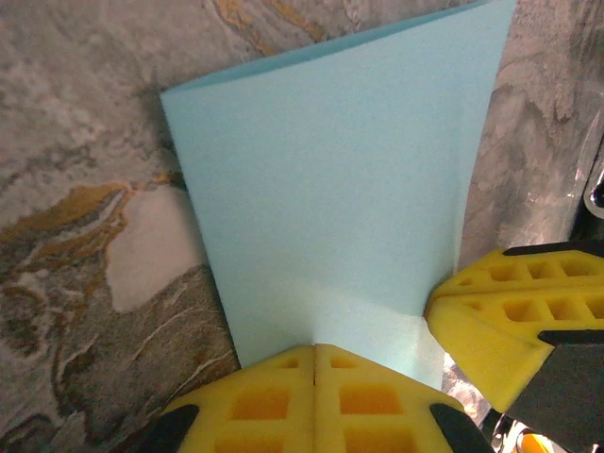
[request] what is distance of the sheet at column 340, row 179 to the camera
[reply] 8.0 centimeters.
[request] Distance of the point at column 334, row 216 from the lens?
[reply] 8.3 centimeters.
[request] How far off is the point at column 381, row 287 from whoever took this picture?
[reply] 11.0 centimeters.
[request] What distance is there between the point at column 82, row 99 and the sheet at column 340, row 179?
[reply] 5.0 centimeters.
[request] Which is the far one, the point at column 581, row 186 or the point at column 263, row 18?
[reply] The point at column 581, row 186.
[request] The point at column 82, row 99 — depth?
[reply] 4.3 centimeters.
